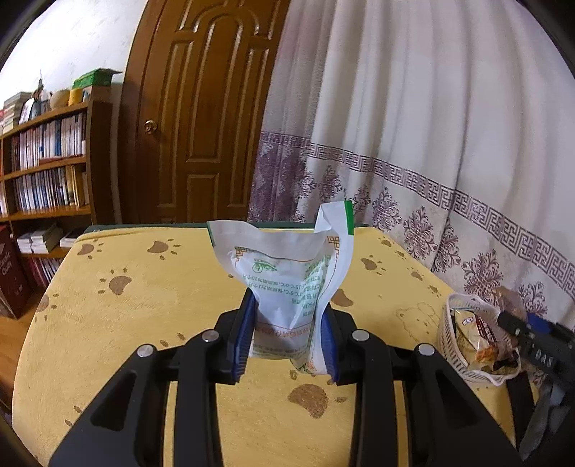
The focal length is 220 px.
Input: Which one is closer up, the spot at (x=128, y=172) or the spot at (x=414, y=288)?
Output: The spot at (x=414, y=288)
Input: Which one is closer up, the spot at (x=252, y=120) or the spot at (x=449, y=218)?
Output: The spot at (x=449, y=218)
Input: Which one is closer up, the spot at (x=315, y=322) or the spot at (x=217, y=348)?
Output: The spot at (x=217, y=348)
Input: Can you tell how far the spot at (x=148, y=338) is from the camera?
Output: 0.214 m
Input: Using depth, how far is the spot at (x=414, y=288) from the spot at (x=128, y=172)?
Output: 1.376 m
Input: Calculate the distance from the spot at (x=315, y=322) to the spot at (x=148, y=338).
Output: 0.229 m
